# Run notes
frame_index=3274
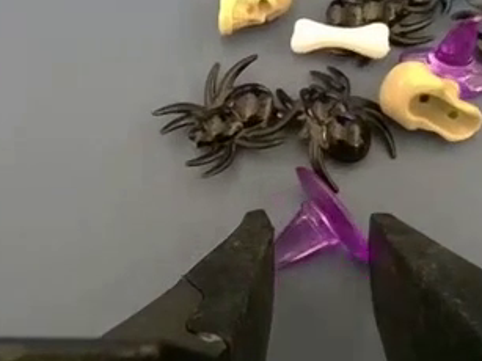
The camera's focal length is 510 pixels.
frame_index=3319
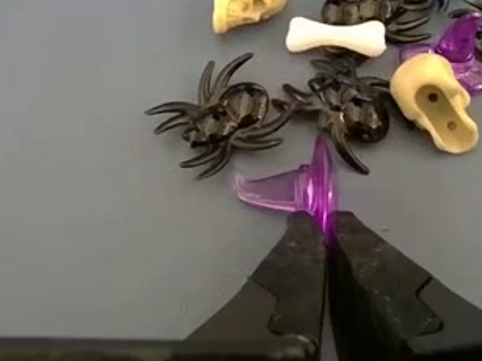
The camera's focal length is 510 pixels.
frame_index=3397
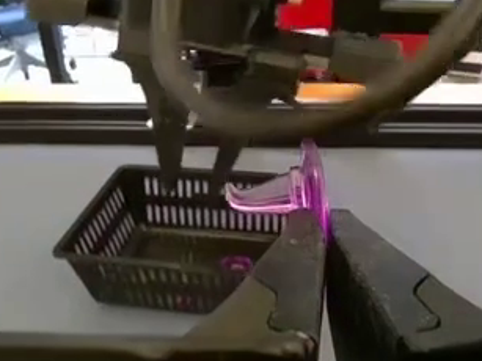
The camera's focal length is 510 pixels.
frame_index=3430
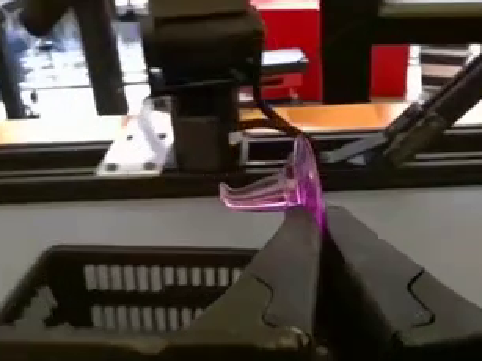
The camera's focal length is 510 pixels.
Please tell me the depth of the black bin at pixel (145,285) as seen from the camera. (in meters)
~0.257 meters

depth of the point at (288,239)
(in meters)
~0.090 meters

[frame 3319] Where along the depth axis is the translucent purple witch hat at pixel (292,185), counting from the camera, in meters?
~0.115 meters

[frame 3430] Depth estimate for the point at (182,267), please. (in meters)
~0.250 meters

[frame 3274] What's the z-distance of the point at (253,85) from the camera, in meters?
~0.125 meters

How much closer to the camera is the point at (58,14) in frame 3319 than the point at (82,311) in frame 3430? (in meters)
0.128 meters

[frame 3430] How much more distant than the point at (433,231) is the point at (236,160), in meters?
~0.073 meters

